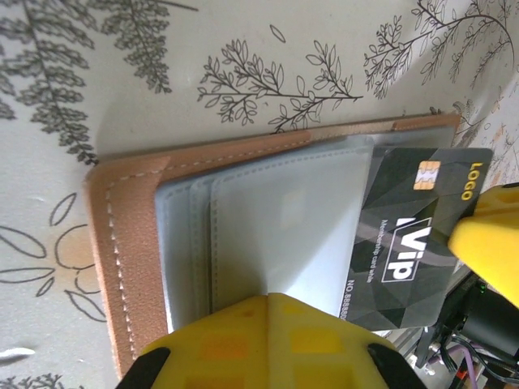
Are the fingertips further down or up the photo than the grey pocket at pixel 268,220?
Down.
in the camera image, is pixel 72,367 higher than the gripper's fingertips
No.
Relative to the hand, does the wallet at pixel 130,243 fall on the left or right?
Left.
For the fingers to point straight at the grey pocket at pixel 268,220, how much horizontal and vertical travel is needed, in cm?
Left by 0.0 centimeters, up by 2.9 centimeters.
